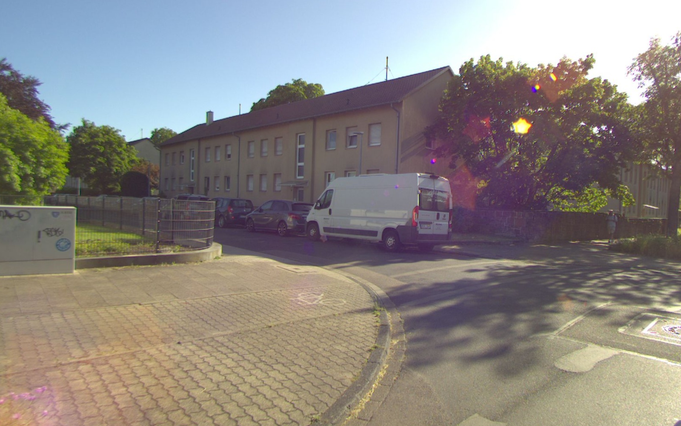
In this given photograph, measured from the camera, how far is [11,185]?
20708mm

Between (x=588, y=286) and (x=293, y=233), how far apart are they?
47.8 ft

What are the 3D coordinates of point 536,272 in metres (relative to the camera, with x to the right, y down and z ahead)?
(4.46, 1.30, 9.46)

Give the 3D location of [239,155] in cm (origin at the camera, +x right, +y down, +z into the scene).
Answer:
(-884, -481, 3730)

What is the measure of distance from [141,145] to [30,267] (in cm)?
6614

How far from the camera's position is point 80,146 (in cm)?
5151

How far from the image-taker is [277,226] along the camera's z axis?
60.7ft

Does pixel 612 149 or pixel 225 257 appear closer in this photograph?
pixel 225 257

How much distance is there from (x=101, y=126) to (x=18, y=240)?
5519 centimetres

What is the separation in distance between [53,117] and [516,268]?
145 ft

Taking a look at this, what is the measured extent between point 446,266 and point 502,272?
4.52 feet

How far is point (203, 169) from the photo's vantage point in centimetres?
4232

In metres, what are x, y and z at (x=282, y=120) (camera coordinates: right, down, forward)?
(-4.32, -6.60, 31.59)

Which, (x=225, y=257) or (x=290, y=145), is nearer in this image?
(x=225, y=257)

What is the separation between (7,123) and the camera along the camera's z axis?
20830mm

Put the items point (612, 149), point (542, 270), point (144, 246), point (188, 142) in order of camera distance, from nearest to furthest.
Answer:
point (542, 270), point (144, 246), point (612, 149), point (188, 142)

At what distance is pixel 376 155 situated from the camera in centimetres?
2565

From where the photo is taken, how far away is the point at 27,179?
21.9m

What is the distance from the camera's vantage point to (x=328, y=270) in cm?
939

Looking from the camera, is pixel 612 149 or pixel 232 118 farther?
pixel 232 118

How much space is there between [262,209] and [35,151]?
12.7 metres

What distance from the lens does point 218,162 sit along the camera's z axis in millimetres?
40122

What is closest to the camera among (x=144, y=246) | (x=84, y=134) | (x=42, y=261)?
(x=42, y=261)
